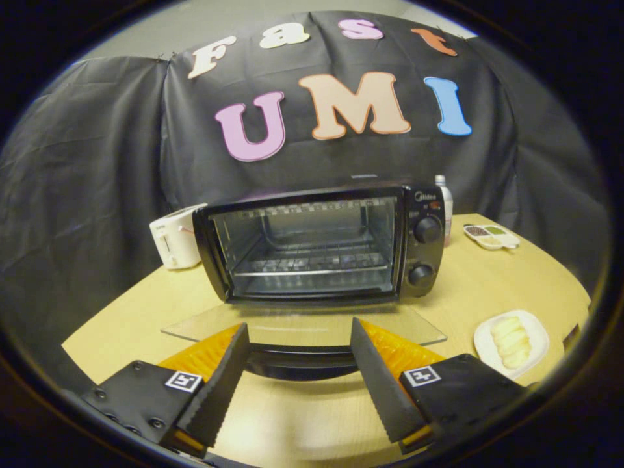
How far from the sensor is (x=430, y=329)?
244 millimetres

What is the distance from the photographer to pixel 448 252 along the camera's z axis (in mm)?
437

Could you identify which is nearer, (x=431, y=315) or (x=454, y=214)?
(x=431, y=315)

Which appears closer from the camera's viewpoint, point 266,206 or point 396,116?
point 266,206

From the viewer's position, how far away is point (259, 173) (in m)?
0.78

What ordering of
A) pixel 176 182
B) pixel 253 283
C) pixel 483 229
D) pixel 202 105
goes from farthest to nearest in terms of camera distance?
pixel 176 182
pixel 202 105
pixel 483 229
pixel 253 283

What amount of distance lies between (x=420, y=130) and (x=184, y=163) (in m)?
0.99

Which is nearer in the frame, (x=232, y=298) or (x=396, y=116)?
(x=232, y=298)

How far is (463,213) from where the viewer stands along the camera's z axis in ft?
2.33

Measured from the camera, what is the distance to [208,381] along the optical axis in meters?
0.06

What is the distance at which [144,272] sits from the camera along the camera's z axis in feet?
2.49

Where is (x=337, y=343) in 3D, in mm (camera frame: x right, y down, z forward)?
(37, 169, 252)

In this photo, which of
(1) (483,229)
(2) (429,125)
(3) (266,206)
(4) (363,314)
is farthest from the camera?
(2) (429,125)

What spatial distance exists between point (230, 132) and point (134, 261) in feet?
2.54

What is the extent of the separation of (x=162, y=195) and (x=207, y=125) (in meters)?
0.45

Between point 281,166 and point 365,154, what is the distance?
31.0 centimetres

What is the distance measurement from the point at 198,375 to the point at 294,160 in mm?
768

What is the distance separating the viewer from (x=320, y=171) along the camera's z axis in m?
0.73

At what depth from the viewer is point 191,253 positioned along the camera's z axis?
1.645 feet

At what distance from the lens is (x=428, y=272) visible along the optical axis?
0.27 metres

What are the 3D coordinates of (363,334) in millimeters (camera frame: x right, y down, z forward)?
(33, 73, 119)

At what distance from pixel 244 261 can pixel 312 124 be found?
0.60m

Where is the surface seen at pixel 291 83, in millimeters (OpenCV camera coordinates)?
(-65, -646, 598)
